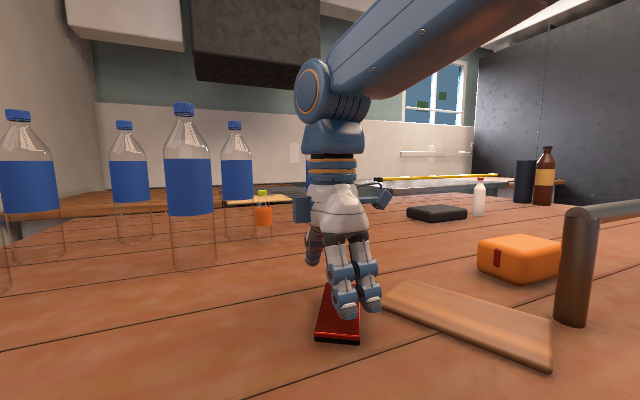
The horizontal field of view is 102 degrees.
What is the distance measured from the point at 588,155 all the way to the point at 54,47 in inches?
154.45

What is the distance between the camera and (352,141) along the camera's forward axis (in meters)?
0.294

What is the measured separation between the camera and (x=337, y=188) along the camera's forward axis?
0.293 m

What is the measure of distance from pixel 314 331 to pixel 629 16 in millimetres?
3324

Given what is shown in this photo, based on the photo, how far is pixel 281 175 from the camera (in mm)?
2519

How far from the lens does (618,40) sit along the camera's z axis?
2.064 meters

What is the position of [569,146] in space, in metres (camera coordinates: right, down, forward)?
(2.282, -0.489, 2.385)

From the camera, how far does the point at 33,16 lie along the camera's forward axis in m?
1.281

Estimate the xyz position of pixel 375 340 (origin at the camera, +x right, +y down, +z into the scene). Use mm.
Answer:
(61, 155, 287)

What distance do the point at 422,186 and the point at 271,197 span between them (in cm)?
106.5

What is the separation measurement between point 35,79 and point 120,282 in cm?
151.8

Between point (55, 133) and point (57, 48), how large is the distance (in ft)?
1.669

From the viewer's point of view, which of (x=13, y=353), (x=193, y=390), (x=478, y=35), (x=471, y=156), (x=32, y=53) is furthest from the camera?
(x=471, y=156)

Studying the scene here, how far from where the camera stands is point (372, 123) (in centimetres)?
283.5

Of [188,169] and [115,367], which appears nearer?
[115,367]

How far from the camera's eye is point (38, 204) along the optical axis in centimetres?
50.9

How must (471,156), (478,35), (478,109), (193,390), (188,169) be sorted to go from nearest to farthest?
(478,35), (193,390), (188,169), (478,109), (471,156)

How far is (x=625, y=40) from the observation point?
203.0 cm

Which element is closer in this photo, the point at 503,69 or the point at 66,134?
the point at 66,134

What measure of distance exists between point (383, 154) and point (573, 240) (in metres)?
2.733

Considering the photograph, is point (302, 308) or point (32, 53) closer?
point (302, 308)

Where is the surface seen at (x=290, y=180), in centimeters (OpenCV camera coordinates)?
(-29.0, -19.1, 255.9)

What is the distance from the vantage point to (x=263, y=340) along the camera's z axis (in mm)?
289
